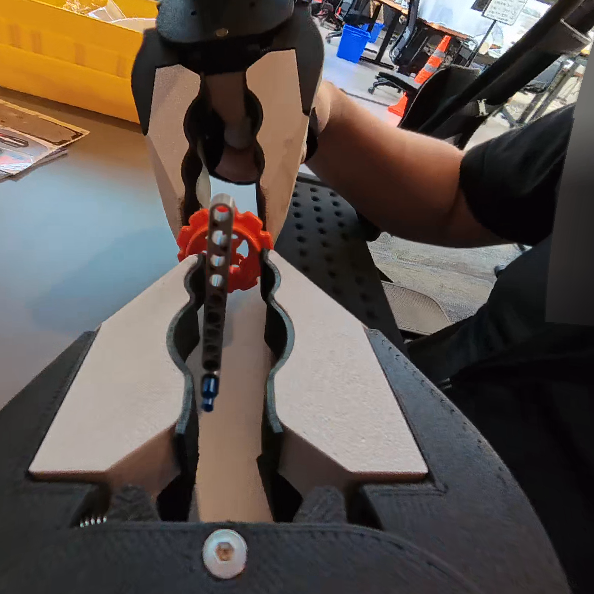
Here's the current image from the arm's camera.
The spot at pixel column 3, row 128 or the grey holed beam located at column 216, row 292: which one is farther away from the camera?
the spot at pixel column 3, row 128
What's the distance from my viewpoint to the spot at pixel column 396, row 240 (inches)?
80.1 inches
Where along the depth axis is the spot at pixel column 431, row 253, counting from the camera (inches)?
81.2 inches
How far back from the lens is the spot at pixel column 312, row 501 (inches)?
2.4 inches
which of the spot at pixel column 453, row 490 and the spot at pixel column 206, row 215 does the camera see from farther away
the spot at pixel column 206, row 215
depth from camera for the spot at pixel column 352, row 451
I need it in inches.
2.7 inches
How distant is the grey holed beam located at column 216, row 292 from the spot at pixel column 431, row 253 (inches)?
81.3 inches
